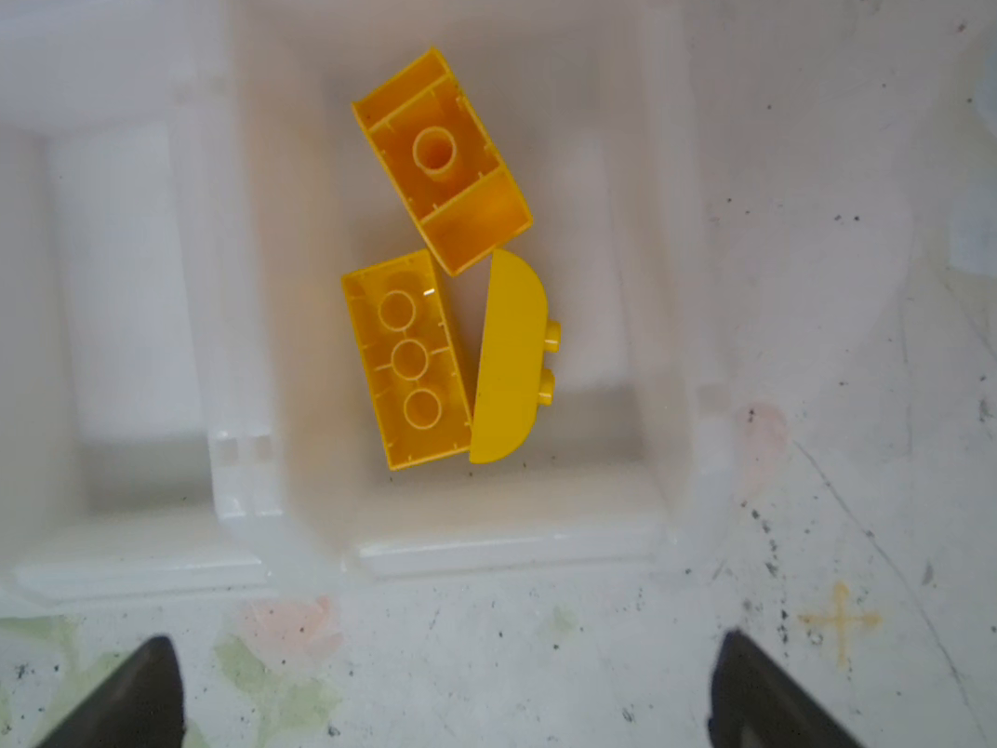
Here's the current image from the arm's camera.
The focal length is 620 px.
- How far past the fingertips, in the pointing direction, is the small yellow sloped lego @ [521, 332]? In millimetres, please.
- Roughly 107 millimetres.
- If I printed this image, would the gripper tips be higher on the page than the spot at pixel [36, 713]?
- Yes.
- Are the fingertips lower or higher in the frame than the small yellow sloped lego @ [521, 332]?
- The fingertips are lower in the frame.
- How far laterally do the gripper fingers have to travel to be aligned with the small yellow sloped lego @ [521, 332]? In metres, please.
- From here, 0.022 metres right.
